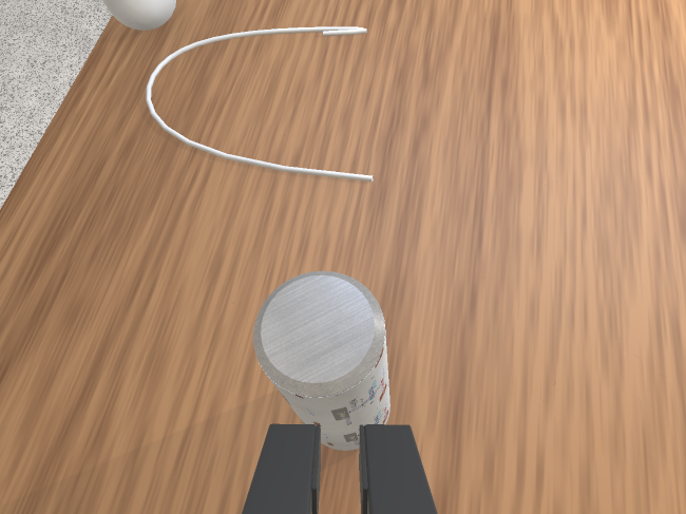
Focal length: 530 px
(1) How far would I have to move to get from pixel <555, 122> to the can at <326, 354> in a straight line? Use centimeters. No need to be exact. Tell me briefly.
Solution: approx 31 centimetres
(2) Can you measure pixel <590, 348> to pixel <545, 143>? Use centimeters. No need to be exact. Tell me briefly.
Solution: That's roughly 16 centimetres.
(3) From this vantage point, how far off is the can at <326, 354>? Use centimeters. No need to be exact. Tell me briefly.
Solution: Around 20 centimetres.
